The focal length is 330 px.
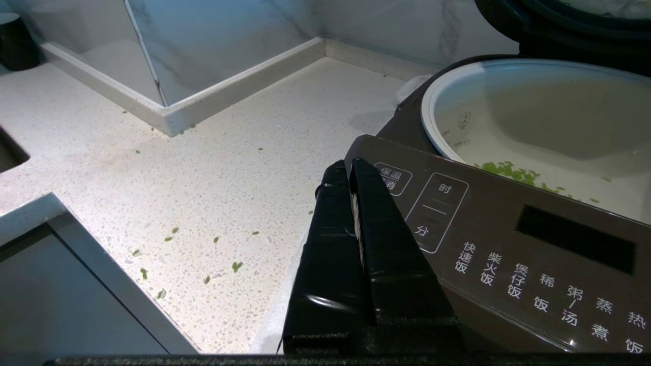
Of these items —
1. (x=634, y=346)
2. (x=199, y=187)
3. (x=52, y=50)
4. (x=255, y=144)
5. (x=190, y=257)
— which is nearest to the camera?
(x=634, y=346)

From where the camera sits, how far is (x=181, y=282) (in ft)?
1.173

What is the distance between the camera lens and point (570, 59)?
344mm

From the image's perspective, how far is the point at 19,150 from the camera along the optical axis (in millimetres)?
540

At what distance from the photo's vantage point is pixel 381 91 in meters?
0.659

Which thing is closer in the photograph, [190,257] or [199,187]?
[190,257]

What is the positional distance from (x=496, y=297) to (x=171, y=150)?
1.697 ft

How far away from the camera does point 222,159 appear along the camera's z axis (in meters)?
0.506

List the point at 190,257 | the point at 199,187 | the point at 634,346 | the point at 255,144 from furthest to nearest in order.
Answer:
the point at 255,144
the point at 199,187
the point at 190,257
the point at 634,346

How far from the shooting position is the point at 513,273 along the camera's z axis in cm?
13.7

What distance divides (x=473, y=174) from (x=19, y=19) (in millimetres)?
957

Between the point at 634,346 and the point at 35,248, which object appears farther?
the point at 35,248

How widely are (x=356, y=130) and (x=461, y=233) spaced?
422mm

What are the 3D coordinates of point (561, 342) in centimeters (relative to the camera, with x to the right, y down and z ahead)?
(8.3, 5.6, 11.8)

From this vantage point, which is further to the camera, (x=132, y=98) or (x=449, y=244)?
(x=132, y=98)

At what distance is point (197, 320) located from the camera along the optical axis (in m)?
0.328

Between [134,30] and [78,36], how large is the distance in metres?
0.240

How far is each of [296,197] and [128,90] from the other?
1.256 feet

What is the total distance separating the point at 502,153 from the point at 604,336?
0.307 m

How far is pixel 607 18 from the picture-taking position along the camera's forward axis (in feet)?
1.013

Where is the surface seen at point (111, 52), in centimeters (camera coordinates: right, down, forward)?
(-36.0, -22.3, 54.1)

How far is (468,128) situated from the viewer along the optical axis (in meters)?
0.381

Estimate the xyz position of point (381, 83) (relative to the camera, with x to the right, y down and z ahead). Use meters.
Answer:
(0.108, -0.216, 0.684)
